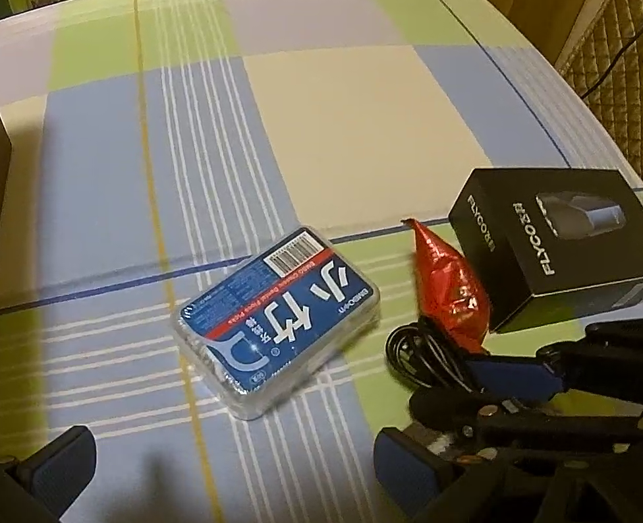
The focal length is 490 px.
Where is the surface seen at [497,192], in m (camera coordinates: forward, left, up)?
(0.250, -0.095, 0.038)

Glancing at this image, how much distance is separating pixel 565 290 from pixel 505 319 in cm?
3.6

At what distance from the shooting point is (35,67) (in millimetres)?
317

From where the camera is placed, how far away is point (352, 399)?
0.727 ft

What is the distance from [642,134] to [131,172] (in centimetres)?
79.1

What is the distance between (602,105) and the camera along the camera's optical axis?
0.74 metres

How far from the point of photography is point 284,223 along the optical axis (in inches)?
10.53

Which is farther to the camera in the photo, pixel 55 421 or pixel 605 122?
pixel 605 122

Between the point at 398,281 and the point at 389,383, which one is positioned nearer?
the point at 389,383

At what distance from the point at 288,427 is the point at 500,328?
0.403 feet

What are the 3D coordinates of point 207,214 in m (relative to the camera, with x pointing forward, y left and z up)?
(0.264, 0.061, 0.027)

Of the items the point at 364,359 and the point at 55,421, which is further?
the point at 364,359

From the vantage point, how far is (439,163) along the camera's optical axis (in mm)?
312

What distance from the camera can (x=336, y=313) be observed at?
21.2 centimetres

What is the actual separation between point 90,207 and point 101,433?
0.13m

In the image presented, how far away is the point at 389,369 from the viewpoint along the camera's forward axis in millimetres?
232

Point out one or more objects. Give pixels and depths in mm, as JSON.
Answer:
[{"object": "packet", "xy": [448, 284], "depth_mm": 226}]

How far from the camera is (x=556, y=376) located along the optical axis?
0.586 ft
